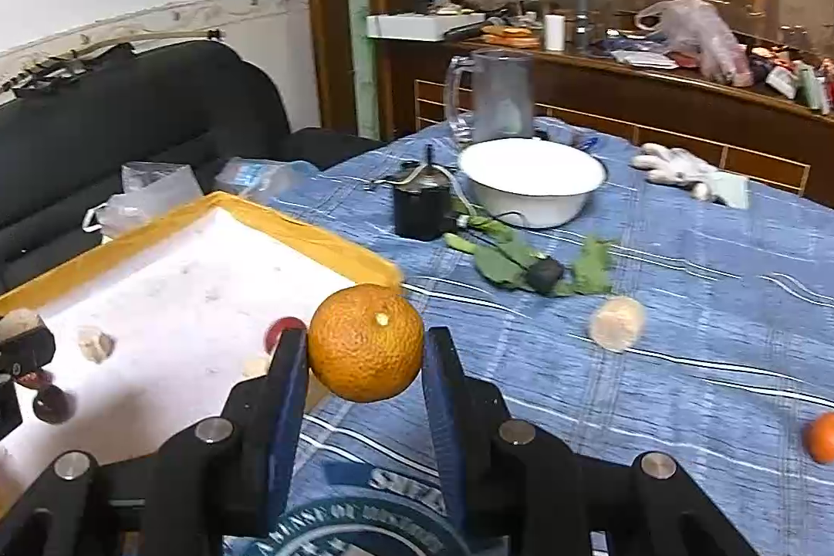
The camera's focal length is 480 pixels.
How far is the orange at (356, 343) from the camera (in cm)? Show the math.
Real size ≈ 2.8 cm
Opposite edges: (308, 343), (422, 343)
Apparent size = 422 - 308 = 114 px
Depth = focal length * real size / apparent size = 480 * 2.8 / 114 = 11.8 cm
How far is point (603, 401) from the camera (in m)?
0.260
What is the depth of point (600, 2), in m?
0.930
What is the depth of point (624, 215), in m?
0.455
